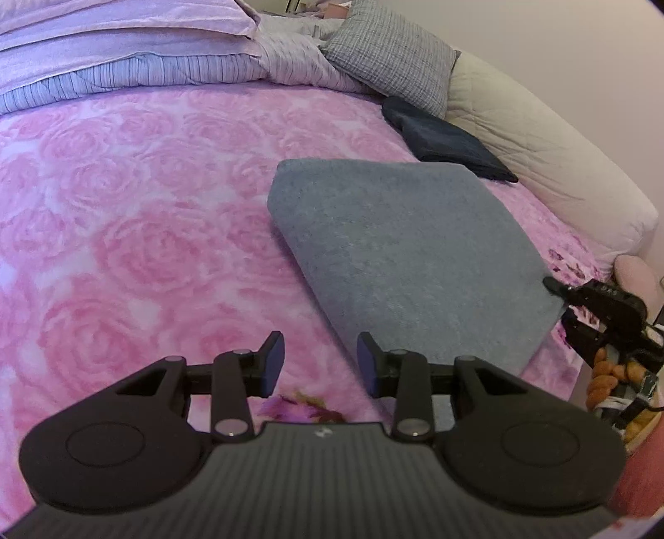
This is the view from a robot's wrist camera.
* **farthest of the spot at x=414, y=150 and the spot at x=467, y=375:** the spot at x=414, y=150
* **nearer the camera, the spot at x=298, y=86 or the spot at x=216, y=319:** the spot at x=216, y=319
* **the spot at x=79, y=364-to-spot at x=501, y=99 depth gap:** 57.4 cm
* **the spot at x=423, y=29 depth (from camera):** 74.8 cm
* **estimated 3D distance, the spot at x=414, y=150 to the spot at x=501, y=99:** 43.8 cm
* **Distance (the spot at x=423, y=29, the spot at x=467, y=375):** 106.9 cm
